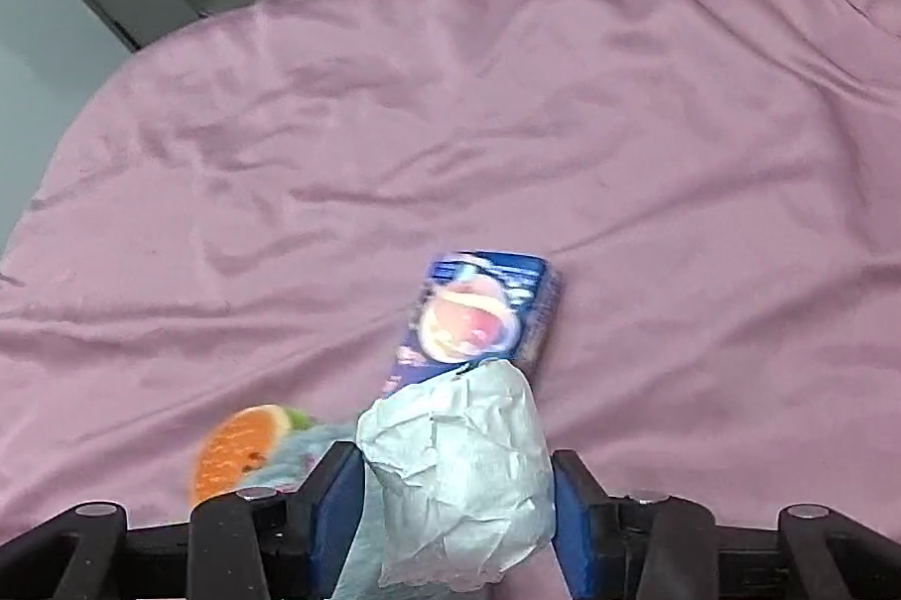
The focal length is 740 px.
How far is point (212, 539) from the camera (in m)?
0.081
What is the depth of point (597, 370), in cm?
25.0
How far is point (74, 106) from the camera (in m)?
1.420
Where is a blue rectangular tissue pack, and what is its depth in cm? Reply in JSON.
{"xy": [485, 303], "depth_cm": 26.1}
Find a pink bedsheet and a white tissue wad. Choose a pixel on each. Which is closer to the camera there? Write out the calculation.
Pink bedsheet: at (871, 214), depth ≈ 23.5 cm
White tissue wad: at (458, 455), depth ≈ 12.6 cm
Compare the depths: 12.6 < 23.5
Closer to the camera: white tissue wad
